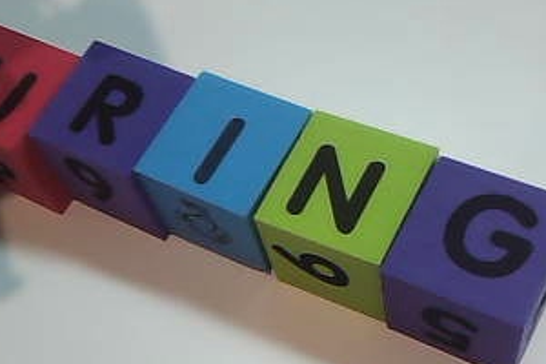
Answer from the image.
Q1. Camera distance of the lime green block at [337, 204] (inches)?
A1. 11.4 inches

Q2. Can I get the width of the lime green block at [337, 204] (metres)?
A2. 0.048 metres

